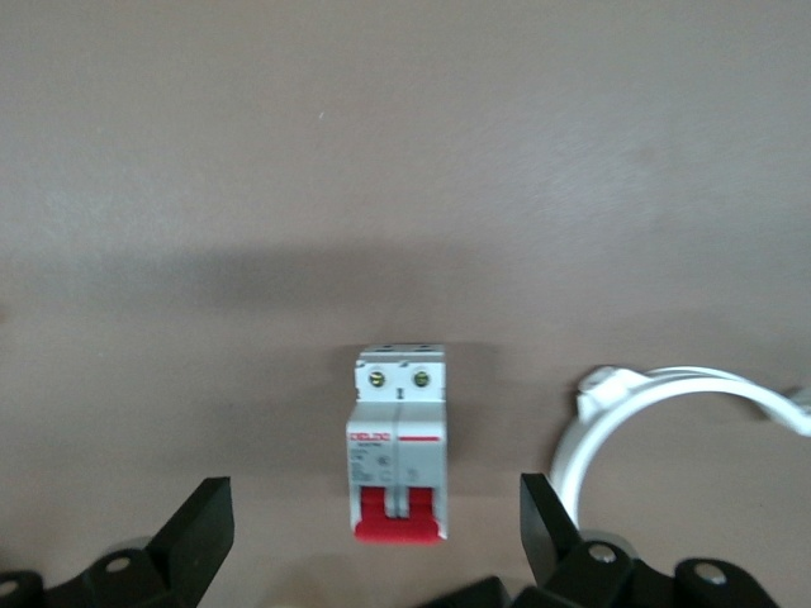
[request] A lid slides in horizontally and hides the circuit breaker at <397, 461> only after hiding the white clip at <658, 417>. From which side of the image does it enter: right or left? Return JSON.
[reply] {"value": "right"}
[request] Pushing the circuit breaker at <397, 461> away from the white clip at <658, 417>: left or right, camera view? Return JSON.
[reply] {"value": "left"}
